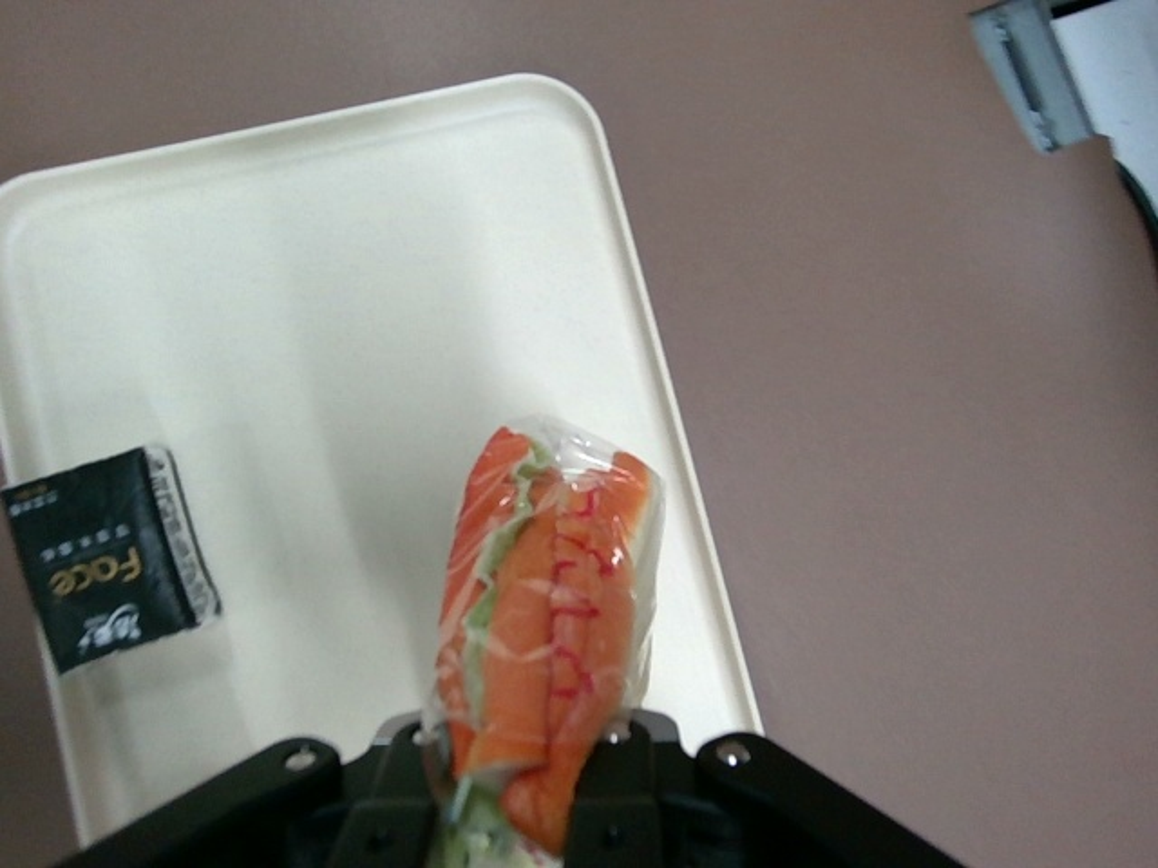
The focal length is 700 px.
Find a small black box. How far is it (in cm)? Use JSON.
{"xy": [102, 532], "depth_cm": 25.5}
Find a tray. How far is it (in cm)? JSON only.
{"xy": [312, 306], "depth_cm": 29.5}
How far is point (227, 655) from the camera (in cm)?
28.1
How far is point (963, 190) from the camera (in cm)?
32.2
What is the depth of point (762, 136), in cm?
31.7
